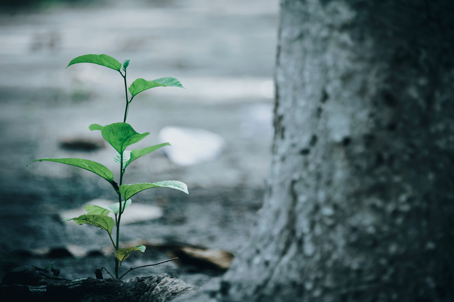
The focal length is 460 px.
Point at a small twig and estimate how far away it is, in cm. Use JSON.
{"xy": [147, 265], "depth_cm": 52.2}
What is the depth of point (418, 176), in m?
0.38
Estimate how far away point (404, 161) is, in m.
0.38
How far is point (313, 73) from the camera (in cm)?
39.4
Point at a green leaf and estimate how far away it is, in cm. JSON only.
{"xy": [84, 165], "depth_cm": 46.7}
